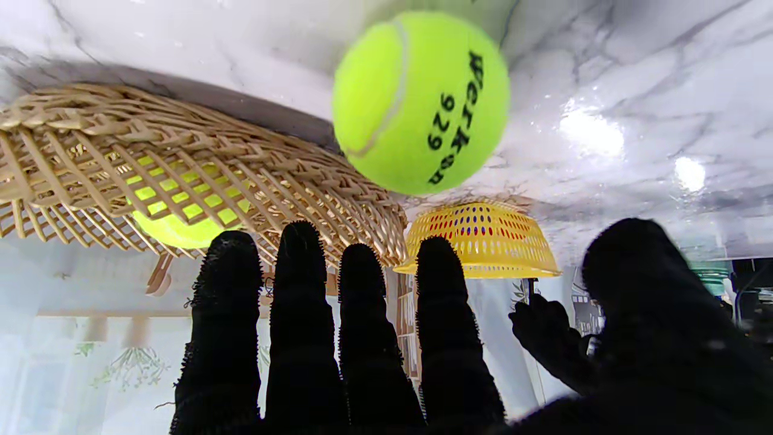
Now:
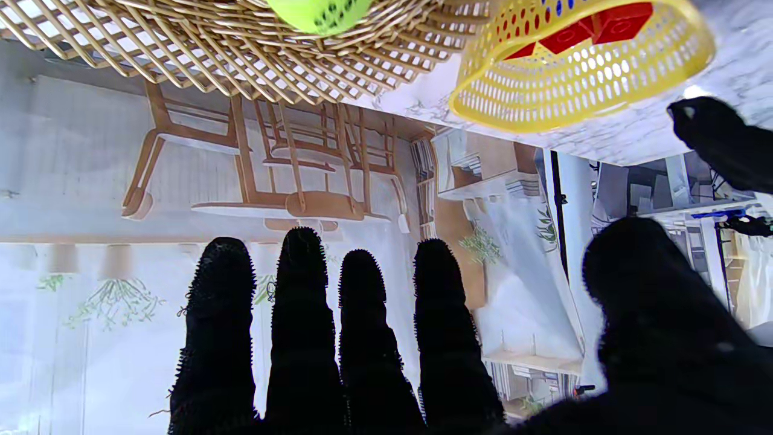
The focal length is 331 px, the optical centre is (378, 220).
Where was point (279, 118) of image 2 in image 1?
hidden
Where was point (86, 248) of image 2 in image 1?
[115, 320]
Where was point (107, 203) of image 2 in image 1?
[135, 284]
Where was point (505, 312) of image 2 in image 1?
hidden
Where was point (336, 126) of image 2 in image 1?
hidden
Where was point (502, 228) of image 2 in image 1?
[477, 298]
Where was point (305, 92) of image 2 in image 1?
hidden
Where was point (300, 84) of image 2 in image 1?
hidden
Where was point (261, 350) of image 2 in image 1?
hidden
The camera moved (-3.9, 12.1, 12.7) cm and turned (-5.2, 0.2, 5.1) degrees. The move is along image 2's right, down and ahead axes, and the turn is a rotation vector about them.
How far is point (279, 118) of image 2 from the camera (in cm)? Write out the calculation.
Same point in image 1: hidden, so can't triangulate
Depth ≈ 65.8 cm
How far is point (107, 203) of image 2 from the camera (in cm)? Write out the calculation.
Same point in image 1: (135, 284)
Lens distortion: small
Without the rotation = (135, 284) rotated by (5.2, -0.2, -5.1) degrees = (142, 274)
Parallax in y = 274 − 203 = 71 px
Pixels from centre = 274 − 220 = 54 px
Depth = (focal length × move down − pixels from centre × move ahead) / parallax = (331 × 12.1 − 54 × 12.7) / 71 = (4005.1 − 685.8) / 71 = 3319.3 / 71 = 46.8 cm
